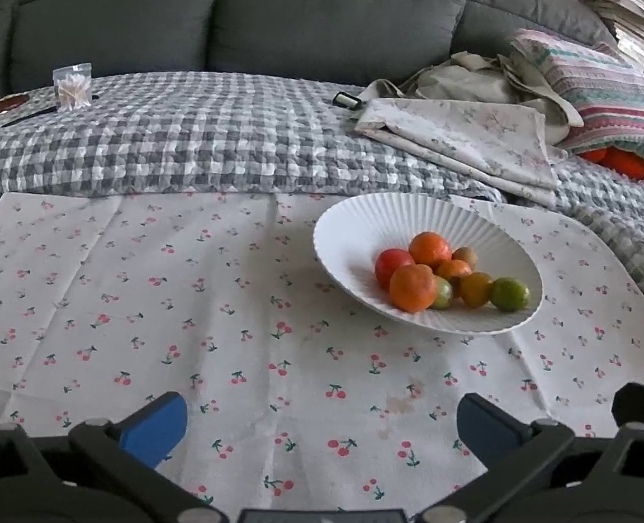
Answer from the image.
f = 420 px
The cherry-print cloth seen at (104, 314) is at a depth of 31.6 cm.
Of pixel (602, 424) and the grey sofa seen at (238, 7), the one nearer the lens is pixel (602, 424).
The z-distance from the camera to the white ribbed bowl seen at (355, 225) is 41.1 cm.
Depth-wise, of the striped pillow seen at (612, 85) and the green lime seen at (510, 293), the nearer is the green lime.
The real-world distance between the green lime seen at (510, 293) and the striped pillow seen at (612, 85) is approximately 63.3 cm.
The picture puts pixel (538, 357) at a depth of 32.0 cm.
